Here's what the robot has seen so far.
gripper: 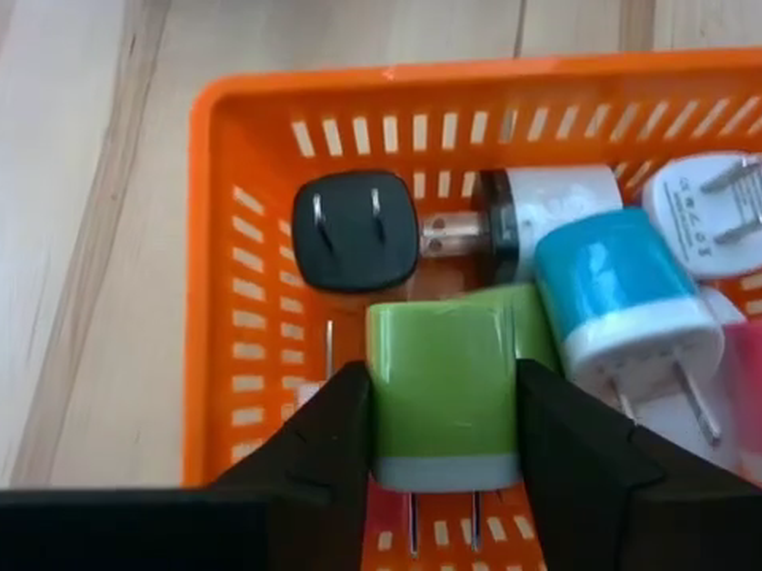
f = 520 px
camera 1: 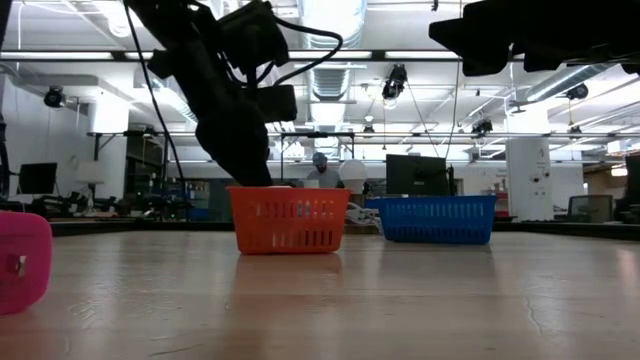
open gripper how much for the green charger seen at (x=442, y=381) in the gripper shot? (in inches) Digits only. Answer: 0.9
